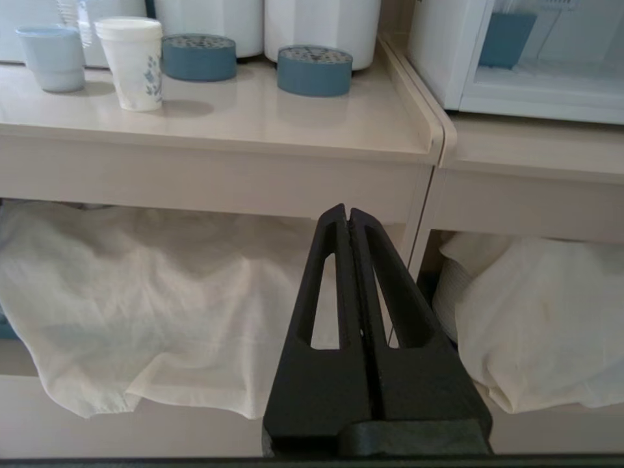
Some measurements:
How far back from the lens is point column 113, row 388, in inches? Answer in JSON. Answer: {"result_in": 30.4}
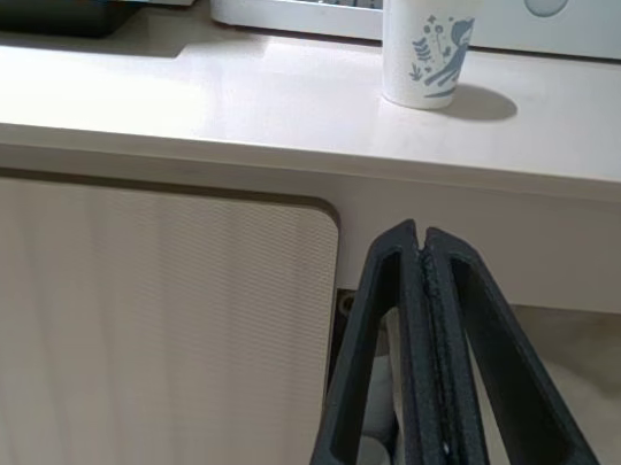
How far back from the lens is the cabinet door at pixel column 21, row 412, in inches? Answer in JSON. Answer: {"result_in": 23.1}
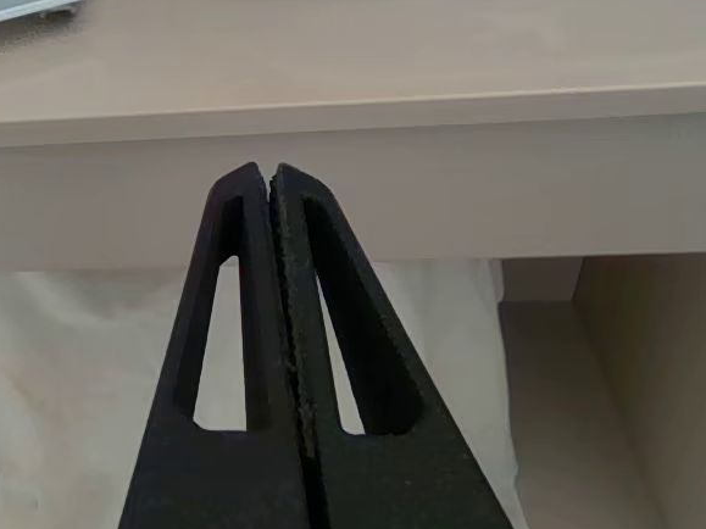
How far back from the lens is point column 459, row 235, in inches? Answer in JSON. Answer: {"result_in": 16.3}
